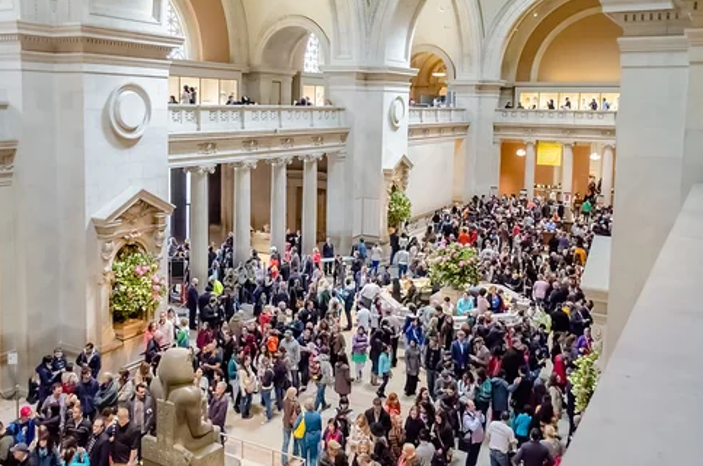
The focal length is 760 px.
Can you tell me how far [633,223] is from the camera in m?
8.41

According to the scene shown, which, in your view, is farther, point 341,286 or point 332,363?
point 341,286

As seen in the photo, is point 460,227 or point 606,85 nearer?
point 460,227

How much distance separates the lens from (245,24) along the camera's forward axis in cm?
2540

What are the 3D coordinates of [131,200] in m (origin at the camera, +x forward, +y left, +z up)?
(13.47, 3.94, 0.59)

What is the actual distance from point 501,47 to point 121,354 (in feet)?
74.5

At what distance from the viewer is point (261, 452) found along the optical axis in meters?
10.1

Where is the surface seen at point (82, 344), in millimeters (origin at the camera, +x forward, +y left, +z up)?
(12974, 4663, -1928)

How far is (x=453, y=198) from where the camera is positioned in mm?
33296

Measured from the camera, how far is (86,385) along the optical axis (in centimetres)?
998

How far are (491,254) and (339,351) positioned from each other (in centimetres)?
894

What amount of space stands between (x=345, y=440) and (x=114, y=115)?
7290mm

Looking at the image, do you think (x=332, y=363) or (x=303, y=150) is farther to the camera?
(x=303, y=150)

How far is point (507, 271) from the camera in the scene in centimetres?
1885

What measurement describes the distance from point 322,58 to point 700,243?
84.6ft

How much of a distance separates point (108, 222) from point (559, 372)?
782 centimetres

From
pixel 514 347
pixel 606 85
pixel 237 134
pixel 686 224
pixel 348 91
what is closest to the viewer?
pixel 686 224

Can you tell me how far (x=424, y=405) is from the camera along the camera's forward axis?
354 inches

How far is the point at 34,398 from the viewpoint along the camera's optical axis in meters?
11.3

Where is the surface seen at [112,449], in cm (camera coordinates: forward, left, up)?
(858, 273, -247)

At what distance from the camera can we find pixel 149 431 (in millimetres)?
8926

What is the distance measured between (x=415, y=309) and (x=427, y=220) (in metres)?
14.3

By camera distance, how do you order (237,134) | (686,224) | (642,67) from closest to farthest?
(686,224)
(642,67)
(237,134)
